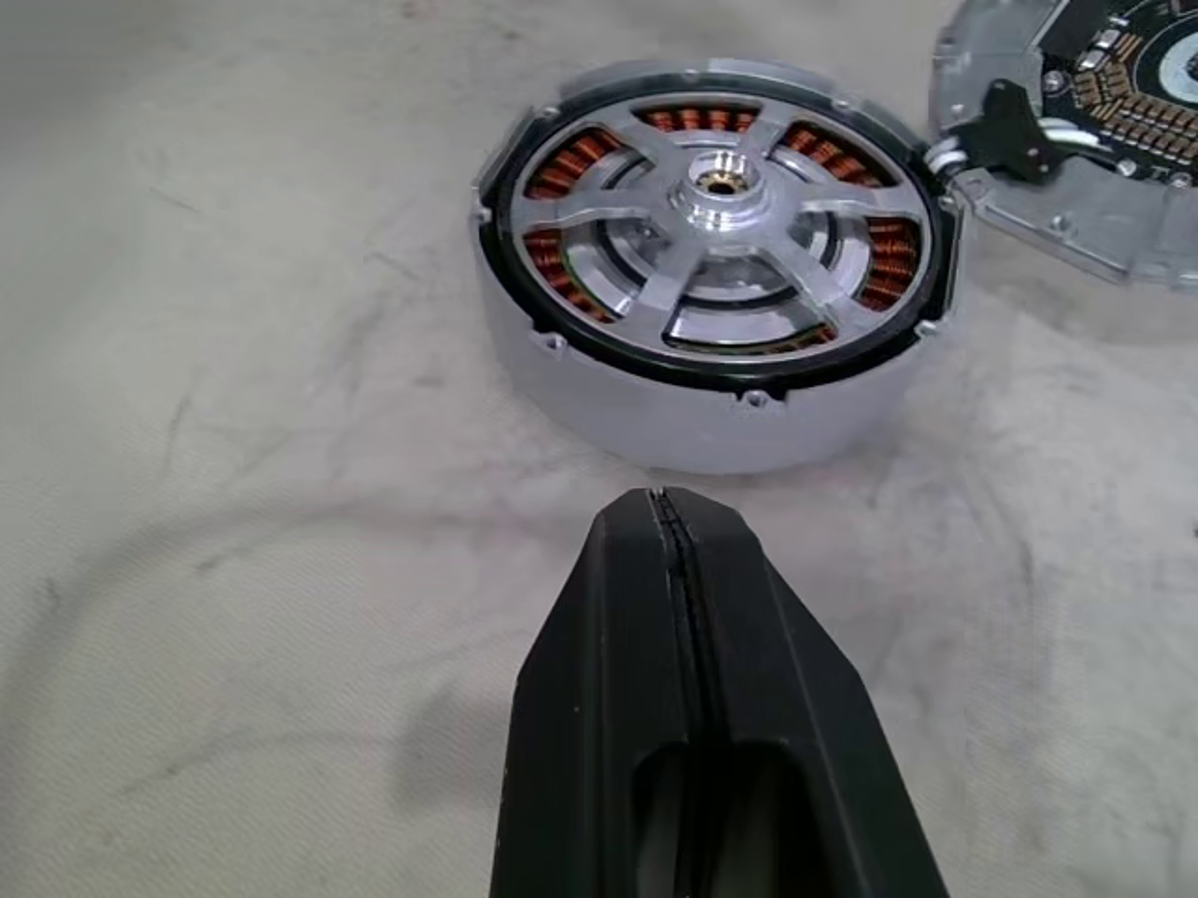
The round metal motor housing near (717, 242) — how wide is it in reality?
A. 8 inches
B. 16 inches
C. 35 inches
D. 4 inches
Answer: D
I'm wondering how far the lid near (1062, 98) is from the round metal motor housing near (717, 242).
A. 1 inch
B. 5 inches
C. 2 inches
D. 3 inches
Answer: D
